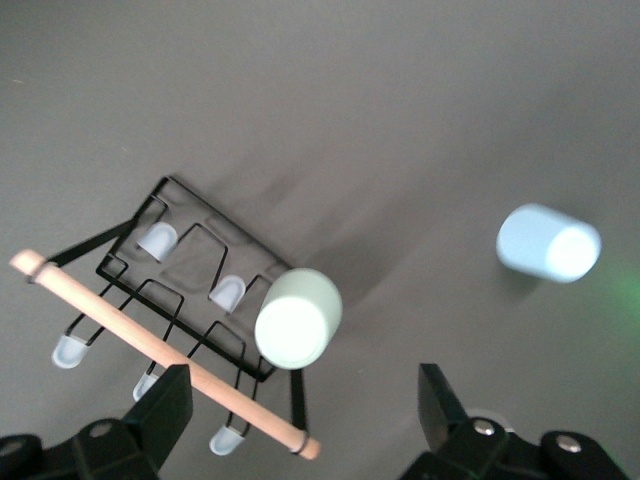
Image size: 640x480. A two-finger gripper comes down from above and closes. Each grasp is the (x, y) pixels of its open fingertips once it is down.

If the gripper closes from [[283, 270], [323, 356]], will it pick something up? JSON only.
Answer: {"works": true}

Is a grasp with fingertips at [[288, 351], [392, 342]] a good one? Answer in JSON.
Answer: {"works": false, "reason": "finger_hits_object"}

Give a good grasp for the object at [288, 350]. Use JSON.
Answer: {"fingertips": [[238, 331], [347, 325]]}

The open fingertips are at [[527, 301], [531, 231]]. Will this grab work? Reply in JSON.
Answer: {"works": false, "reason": "slips"}

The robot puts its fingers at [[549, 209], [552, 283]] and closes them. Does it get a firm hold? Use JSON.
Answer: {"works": true}

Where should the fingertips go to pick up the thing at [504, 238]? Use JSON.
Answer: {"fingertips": [[536, 283], [566, 208]]}

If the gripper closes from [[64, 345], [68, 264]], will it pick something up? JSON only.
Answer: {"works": false, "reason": "finger_hits_object"}

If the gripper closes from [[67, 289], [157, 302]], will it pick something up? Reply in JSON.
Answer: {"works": false, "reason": "slips"}

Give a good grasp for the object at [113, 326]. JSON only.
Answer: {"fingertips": [[66, 313], [121, 253]]}

